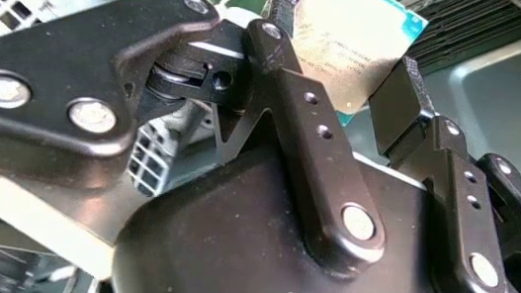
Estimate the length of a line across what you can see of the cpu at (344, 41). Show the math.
Physical size ≈ 3.9 cm
Edge pixels: (294, 9), (388, 69)
Size in pixels = √((388 − 294)² + (69 − 9)²) = 112 px
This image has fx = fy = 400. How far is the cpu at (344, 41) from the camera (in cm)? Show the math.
Depth = focal length × physical size ÷ size in pixels = 400 × 3.9 ÷ 112 = 13.9 cm
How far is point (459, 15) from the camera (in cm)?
23.1
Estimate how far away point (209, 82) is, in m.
0.100
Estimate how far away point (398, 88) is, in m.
0.131
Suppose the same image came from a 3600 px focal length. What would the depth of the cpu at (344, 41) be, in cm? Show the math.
Depth = focal length × physical size ÷ size in pixels = 3600 × 3.9 ÷ 112 = 125.4 cm
